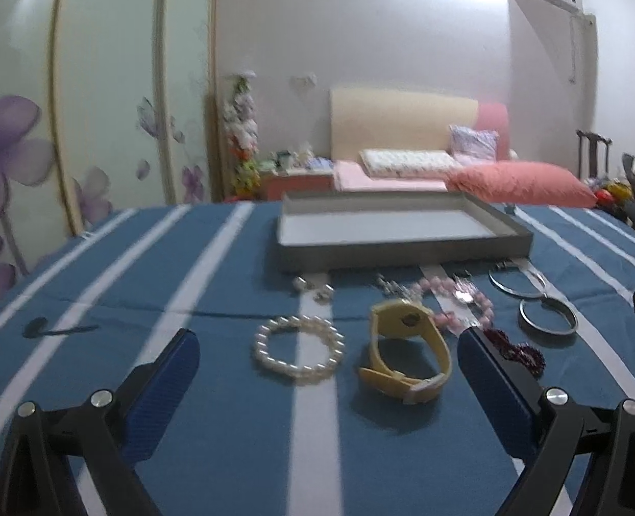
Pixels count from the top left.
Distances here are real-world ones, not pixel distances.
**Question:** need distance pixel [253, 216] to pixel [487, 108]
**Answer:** 238.2 cm.

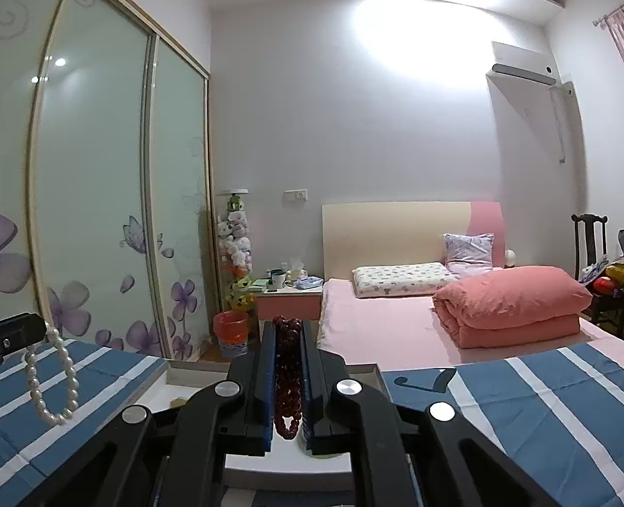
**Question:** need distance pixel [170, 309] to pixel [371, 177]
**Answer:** 167.2 cm.

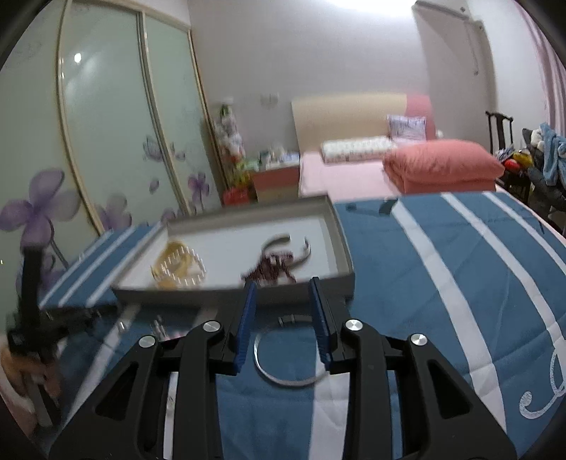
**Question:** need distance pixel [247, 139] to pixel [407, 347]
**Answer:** 229.9 cm.

